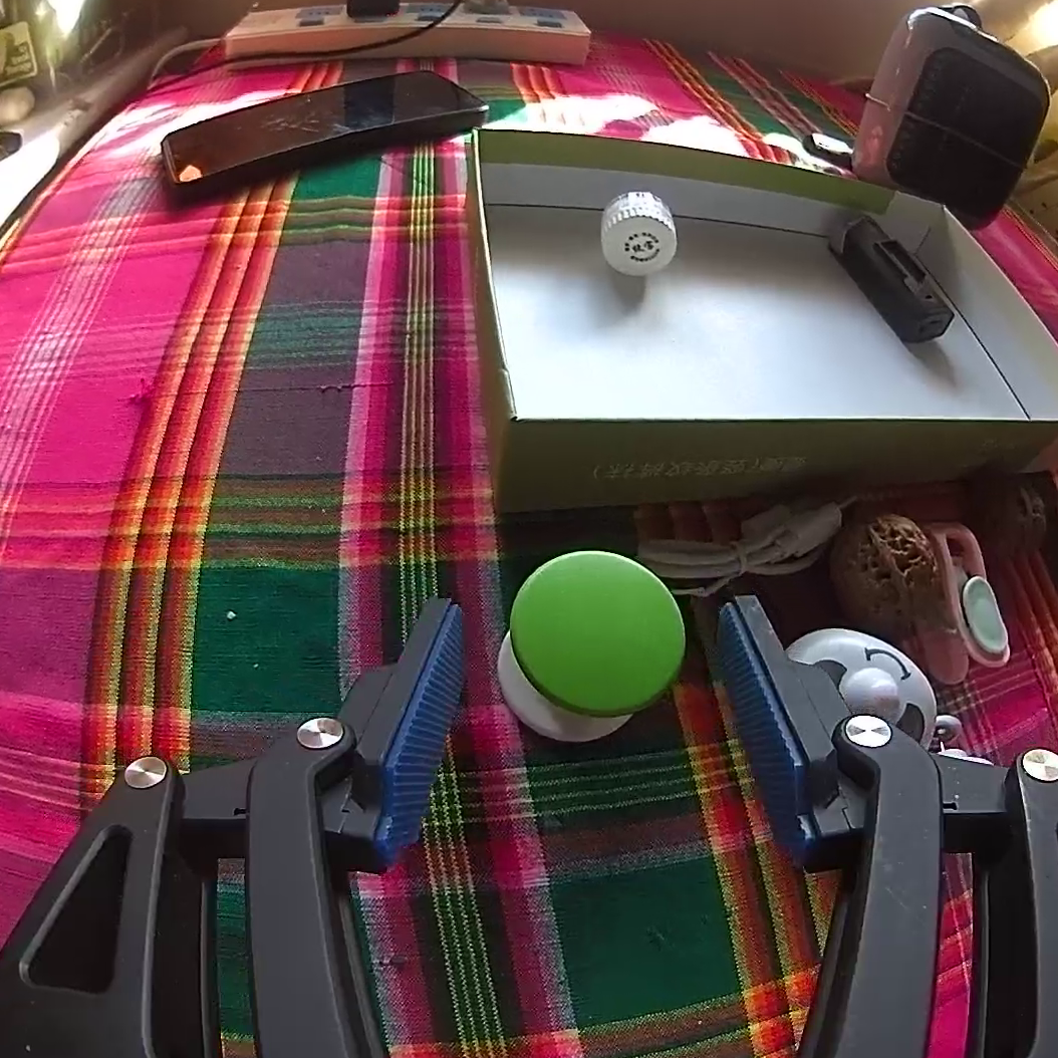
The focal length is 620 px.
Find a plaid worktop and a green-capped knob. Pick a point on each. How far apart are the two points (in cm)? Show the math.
Plaid worktop: at (189, 475), depth: about 14.2 cm
Green-capped knob: at (595, 634), depth: about 11.1 cm
Gap across the image: about 11.3 cm
Depth gap = 14.2 - 11.1 = 3.1 cm
Straight-line distance = sqrt(gap across the image^2 + depth gap^2) = sqrt(11.3^2 + 3.1^2) = 11.7 cm
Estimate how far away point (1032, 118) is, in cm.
26.8
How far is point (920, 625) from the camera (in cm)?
15.7
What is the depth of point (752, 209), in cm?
25.7
